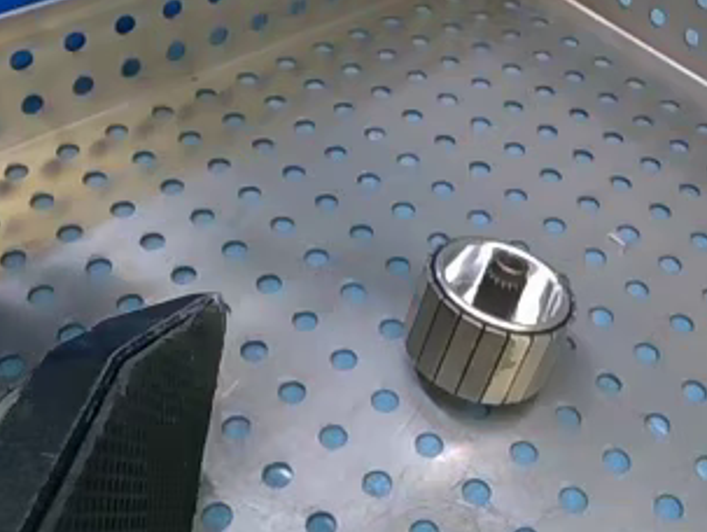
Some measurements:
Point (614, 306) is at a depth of 23.4 centimetres.
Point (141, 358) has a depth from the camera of 8.0 centimetres.
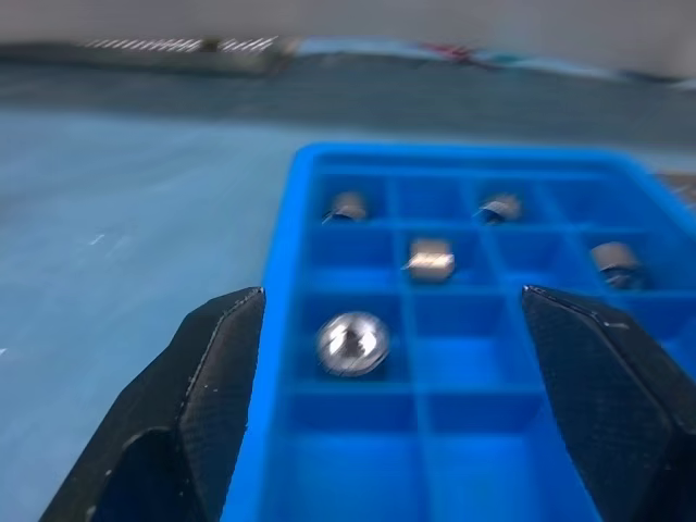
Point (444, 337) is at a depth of 21.6 centimetres.
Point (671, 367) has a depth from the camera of 6.6 centimetres.
